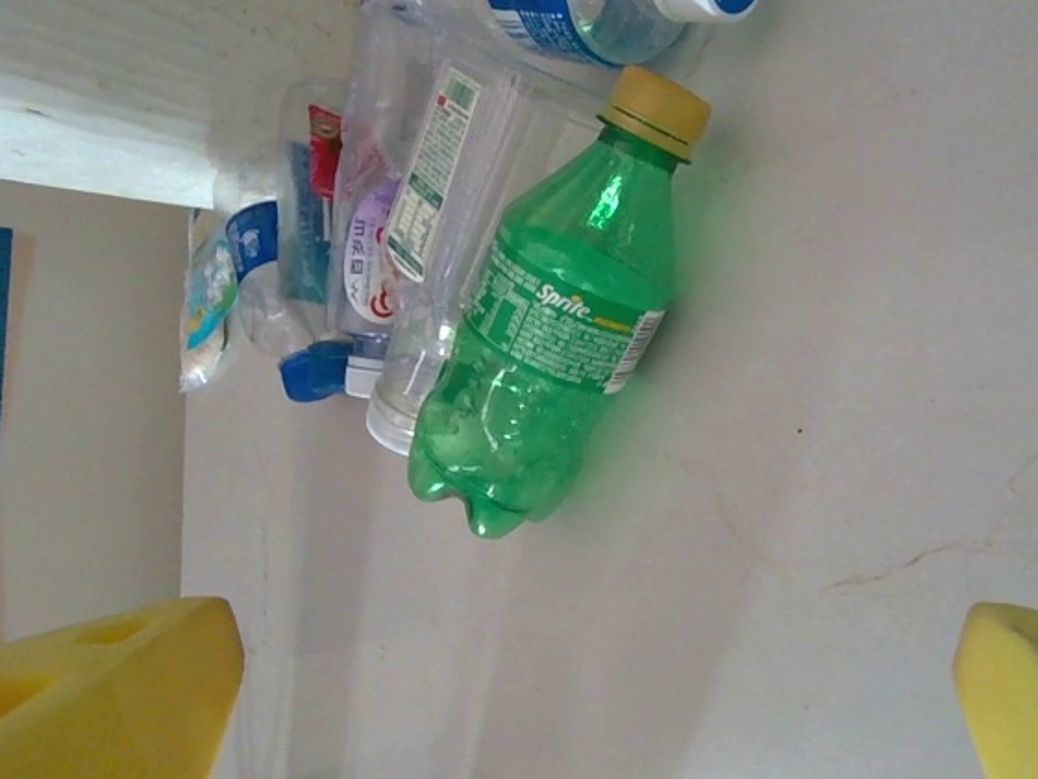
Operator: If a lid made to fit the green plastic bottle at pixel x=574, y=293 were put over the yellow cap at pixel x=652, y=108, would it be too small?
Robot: no
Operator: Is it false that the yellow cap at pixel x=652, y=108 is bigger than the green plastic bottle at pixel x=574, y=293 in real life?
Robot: yes
